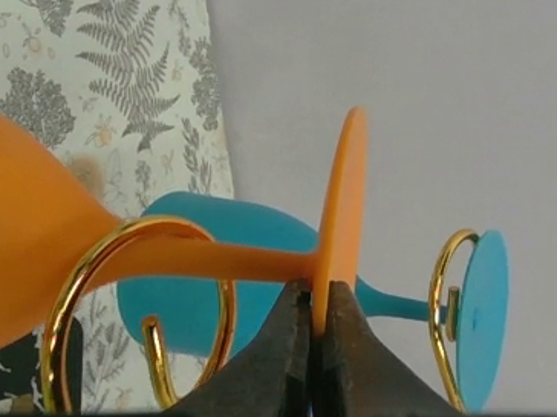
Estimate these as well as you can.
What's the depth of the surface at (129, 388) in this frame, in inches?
19.9

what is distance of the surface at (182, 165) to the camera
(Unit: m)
0.559

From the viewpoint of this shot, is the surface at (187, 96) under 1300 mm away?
yes

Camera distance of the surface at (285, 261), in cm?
14.5

